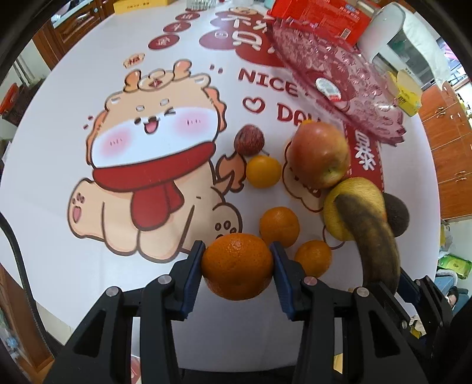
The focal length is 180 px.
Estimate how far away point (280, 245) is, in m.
0.109
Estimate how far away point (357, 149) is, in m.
0.234
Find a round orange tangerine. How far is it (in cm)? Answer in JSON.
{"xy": [237, 266], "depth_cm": 9.2}
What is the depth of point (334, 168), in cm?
15.3
